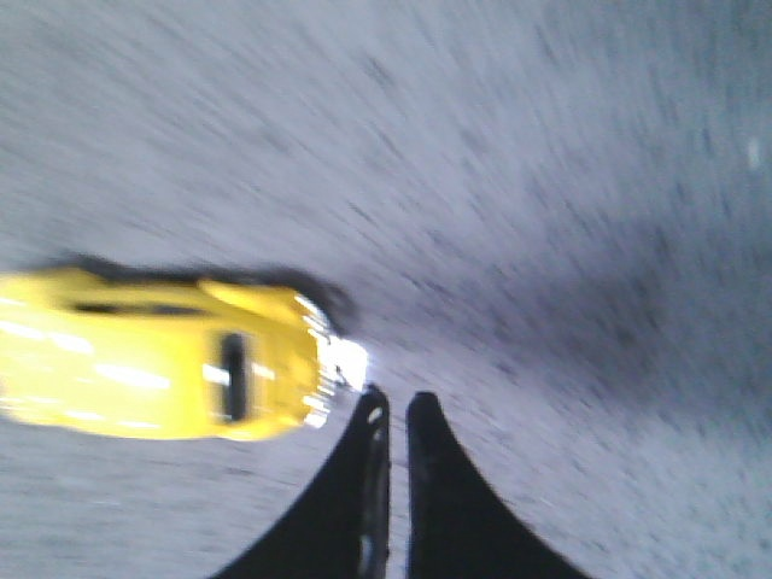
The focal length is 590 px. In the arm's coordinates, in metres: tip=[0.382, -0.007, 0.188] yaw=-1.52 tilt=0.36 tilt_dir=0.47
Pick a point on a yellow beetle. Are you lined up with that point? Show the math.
Yellow beetle: at (202, 356)
Spot straight below the gripper: (426, 365)
Error right in the image: about -0.064 m
Error up in the image: about 0.008 m
Image right, in the arm's axes = (cos(yaw), sin(yaw)) = (cos(-1.52), sin(-1.52)) = (0.051, -0.999)
Image up, in the arm's axes = (-sin(yaw), cos(yaw)) = (0.999, 0.051)
Move = error right * image right + error up * image up = -0.064 * (0.051, -0.999) + 0.008 * (0.999, 0.051) = (0.005, 0.064) m
New position = tip + move = (0.382, -0.007) + (0.005, 0.064) = (0.387, 0.057) m
Length of the move = sqrt(0.005^2 + 0.064^2) = 0.064 m
Lined up (within 0.02 m)? 0.064 >= 0.02, so no
